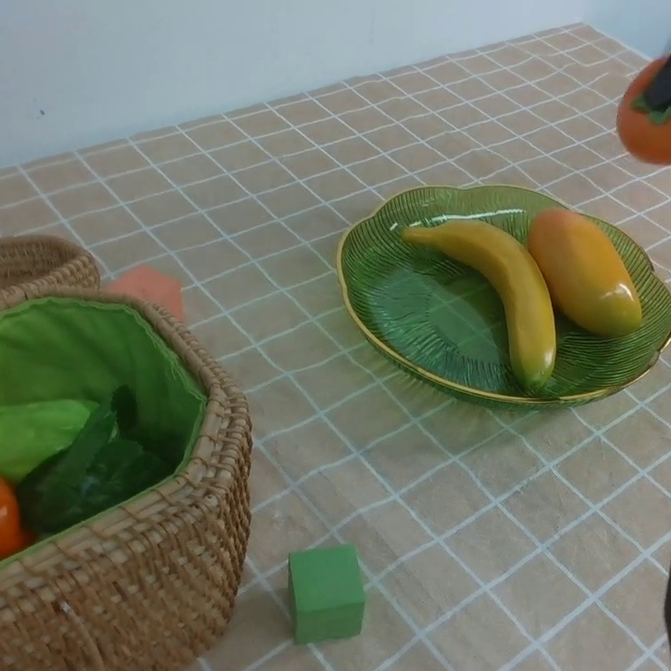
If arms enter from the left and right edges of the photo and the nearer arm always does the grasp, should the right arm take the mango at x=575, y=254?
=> Yes
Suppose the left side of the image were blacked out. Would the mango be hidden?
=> No
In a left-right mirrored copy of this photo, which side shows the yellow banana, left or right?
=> Left
